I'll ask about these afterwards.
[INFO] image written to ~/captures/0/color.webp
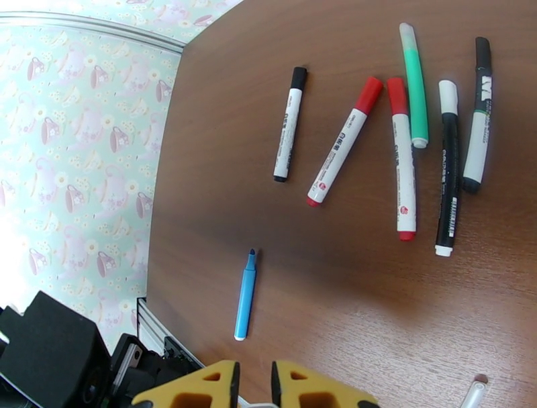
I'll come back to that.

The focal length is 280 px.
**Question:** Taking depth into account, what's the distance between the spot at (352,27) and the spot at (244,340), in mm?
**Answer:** Approximately 424 millimetres.

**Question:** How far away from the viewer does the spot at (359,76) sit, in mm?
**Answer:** Approximately 250 millimetres.

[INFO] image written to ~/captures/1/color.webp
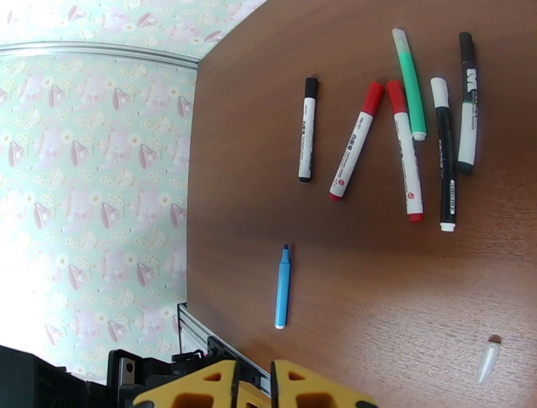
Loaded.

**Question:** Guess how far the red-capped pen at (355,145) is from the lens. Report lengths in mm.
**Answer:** Approximately 283 millimetres.

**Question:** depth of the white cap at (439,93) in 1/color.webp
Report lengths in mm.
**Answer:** Approximately 197 millimetres.

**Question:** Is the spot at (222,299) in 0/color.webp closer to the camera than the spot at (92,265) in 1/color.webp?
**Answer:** Yes.

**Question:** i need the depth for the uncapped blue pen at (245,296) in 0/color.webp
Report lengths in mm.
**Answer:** Approximately 346 millimetres.

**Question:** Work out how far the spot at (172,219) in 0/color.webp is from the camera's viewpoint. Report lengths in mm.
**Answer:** Approximately 559 millimetres.

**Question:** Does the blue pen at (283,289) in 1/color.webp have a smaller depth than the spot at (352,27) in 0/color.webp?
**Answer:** No.

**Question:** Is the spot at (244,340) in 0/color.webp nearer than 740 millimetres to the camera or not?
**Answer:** Yes.

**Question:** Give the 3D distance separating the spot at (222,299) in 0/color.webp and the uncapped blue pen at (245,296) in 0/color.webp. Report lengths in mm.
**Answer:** Approximately 72 millimetres.

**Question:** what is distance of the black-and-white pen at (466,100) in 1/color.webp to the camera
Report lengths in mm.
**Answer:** Approximately 174 millimetres.

